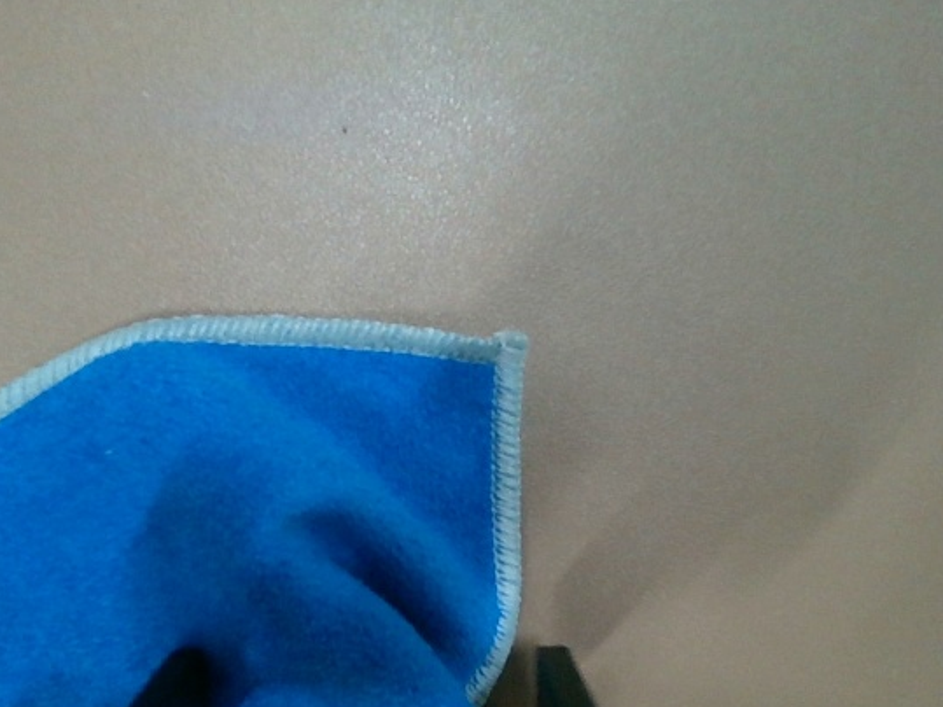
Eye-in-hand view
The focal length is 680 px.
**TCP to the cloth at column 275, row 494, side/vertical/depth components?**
Left: 0.017 metres / up: 0.049 metres / back: 0.027 metres

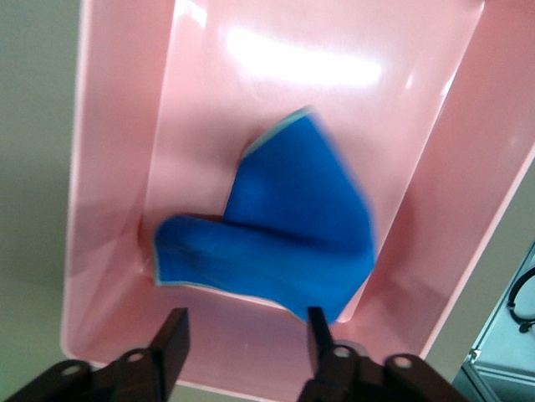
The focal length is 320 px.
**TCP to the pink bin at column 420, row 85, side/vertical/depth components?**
Right: 0.129 metres / up: 0.139 metres / forward: 0.101 metres

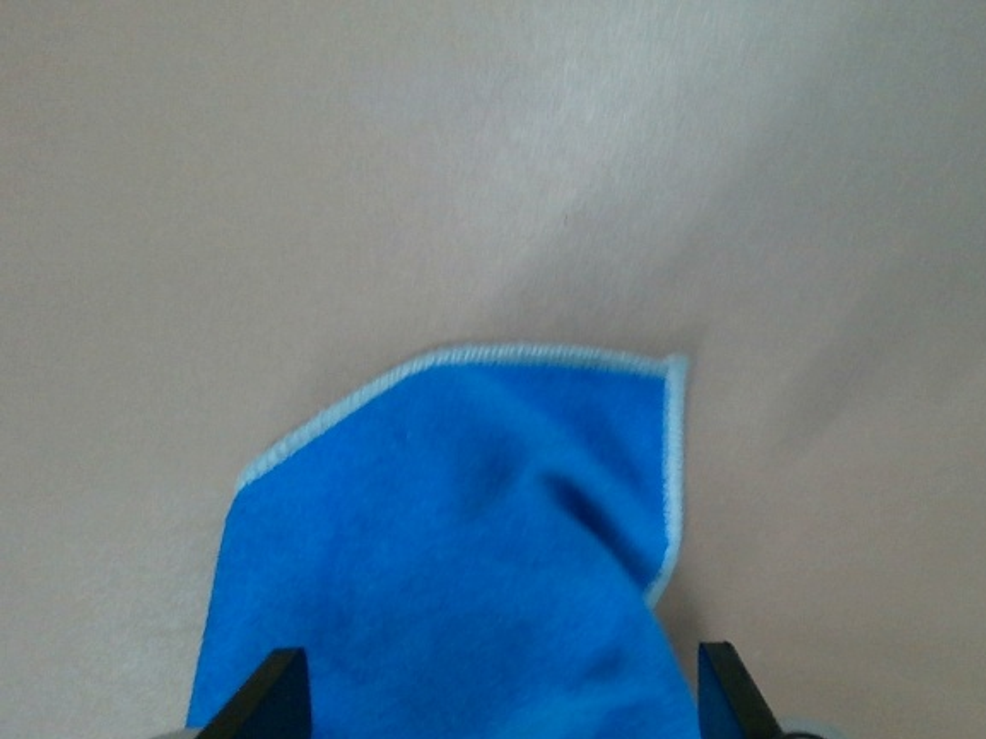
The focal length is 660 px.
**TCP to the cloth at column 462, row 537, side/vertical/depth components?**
Left: 0.018 metres / up: 0.013 metres / forward: 0.054 metres

